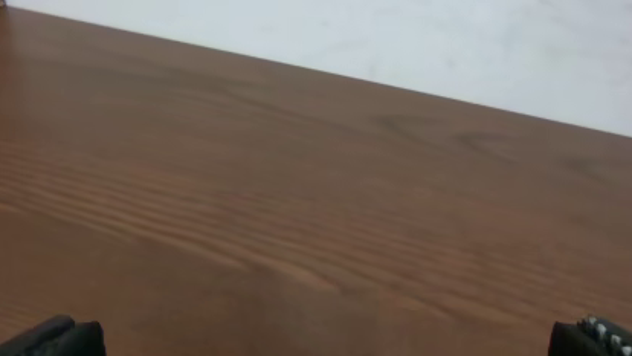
Estimate depth: the surface at x=336, y=129. Reply in plain English.
Estimated at 50.1 centimetres.
I need to know: is the surface at x=582, y=133 over 100 centimetres from the camera? Write 1 for yes and 0 for no.
0
With the surface at x=448, y=19 as zero, what's the depth of the surface at x=57, y=9? Reply in plain English.
Roughly 9.5 centimetres farther from the camera.
Tell me how far into the scene the surface at x=9, y=330 sits, measured from the camera. Reply in plain English.
The camera is 26.8 centimetres from the surface at x=9, y=330.
Tell me how far into the scene the surface at x=167, y=268 sits, measured from the camera. Reply in plain English.
31.8 centimetres or so.
